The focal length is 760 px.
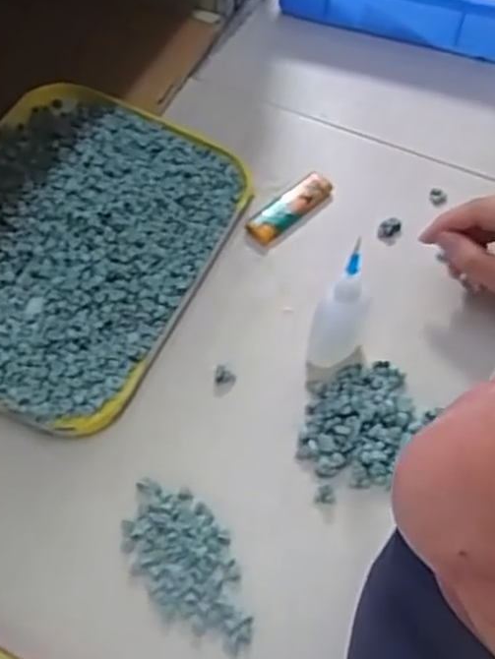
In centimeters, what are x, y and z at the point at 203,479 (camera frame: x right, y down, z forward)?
(-2.8, 9.4, 47.6)

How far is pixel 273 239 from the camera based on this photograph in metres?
0.59

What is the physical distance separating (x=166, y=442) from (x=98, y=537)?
0.07m

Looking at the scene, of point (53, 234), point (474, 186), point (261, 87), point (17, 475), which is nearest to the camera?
point (17, 475)

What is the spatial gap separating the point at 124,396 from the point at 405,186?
0.974 ft

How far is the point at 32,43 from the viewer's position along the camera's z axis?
0.66m

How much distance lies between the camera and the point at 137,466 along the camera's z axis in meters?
0.48

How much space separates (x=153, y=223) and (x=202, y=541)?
239 millimetres

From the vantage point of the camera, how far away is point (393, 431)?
0.49 m

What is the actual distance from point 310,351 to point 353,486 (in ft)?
0.32

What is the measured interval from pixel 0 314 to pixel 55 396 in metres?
0.08

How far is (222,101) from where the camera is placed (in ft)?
2.21

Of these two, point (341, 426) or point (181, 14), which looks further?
point (181, 14)

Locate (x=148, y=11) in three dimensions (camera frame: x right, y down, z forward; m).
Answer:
(-0.092, -0.294, 0.702)

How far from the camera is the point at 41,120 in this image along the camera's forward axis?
612 millimetres

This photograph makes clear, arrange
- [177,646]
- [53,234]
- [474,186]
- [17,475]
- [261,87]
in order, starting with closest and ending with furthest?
1. [177,646]
2. [17,475]
3. [53,234]
4. [474,186]
5. [261,87]

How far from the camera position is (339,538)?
46.4 centimetres

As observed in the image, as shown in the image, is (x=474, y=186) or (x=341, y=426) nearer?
(x=341, y=426)

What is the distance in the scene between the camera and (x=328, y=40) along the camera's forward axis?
74.7cm

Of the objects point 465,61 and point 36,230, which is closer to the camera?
point 36,230

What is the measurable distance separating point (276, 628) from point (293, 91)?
471 mm

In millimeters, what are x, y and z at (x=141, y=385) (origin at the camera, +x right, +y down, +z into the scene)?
(-71, 37, 505)

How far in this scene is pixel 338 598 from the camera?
44.3 centimetres
